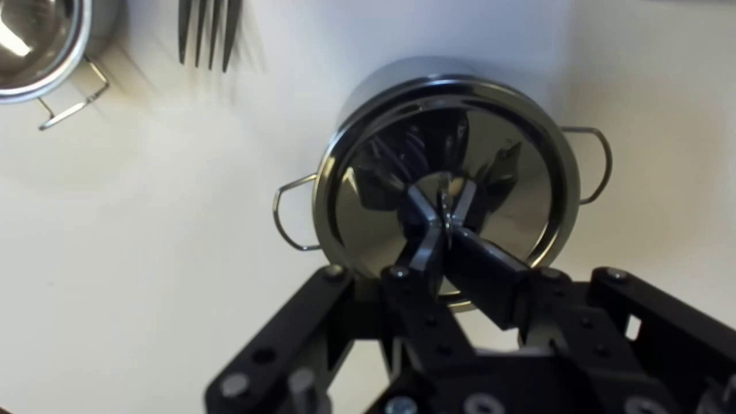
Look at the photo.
The z-distance from the camera to the white tabletop at (x=144, y=258) is 24.3 cm.
A string stretched from the white tabletop at (x=144, y=258) to the grey metal fork at (x=216, y=17) would measure 14.2 cm.
Of the two, point (x=49, y=170) and the grey metal fork at (x=216, y=17), the farther is point (x=49, y=170).
Measured from the camera, point (x=353, y=217) is 18.1 cm away.
In the depth comparison of point (x=365, y=56) and point (x=0, y=194), the closer one is point (x=365, y=56).
Depth comparison of point (x=260, y=230) and point (x=560, y=195): the farther is point (x=260, y=230).
The estimated distance from point (x=365, y=56) to point (x=49, y=170) is 17.4 cm.
Judging by eye, point (x=294, y=187) is 22.4 cm from the camera.
